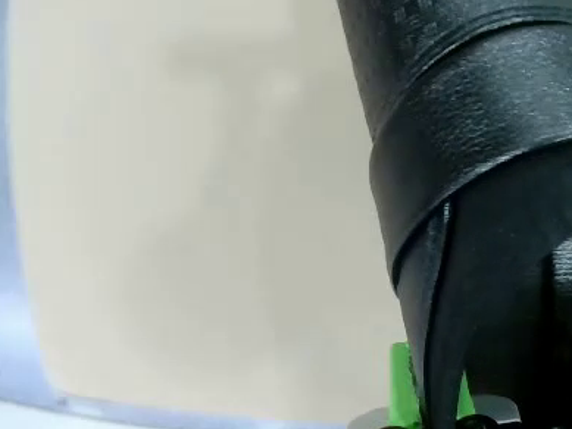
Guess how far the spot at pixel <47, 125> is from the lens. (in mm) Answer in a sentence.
Measured from the camera, the spot at pixel <47, 125> is 283 millimeters away.

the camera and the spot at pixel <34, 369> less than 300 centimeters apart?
yes

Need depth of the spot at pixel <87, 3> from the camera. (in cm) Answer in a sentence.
The spot at pixel <87, 3> is at a depth of 25.9 centimeters.

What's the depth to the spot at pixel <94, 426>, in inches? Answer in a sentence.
Along the camera's viewing axis, the spot at pixel <94, 426> is 58.9 inches out.

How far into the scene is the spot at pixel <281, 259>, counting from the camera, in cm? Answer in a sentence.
The spot at pixel <281, 259> appears at a camera distance of 30.3 centimeters.

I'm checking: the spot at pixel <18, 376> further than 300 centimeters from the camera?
no

